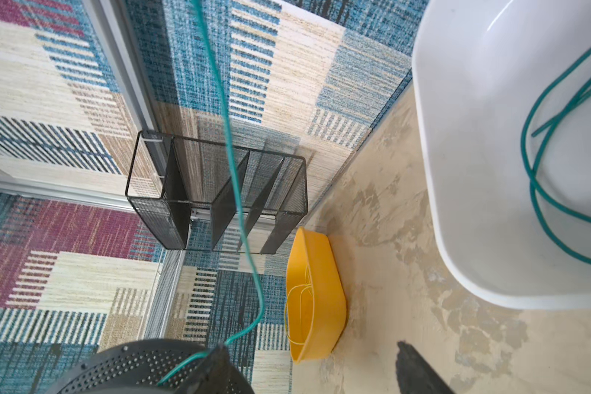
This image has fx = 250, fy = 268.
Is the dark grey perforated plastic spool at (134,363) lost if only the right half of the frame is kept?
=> Yes.
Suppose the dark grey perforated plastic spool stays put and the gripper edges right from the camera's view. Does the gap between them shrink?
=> No.
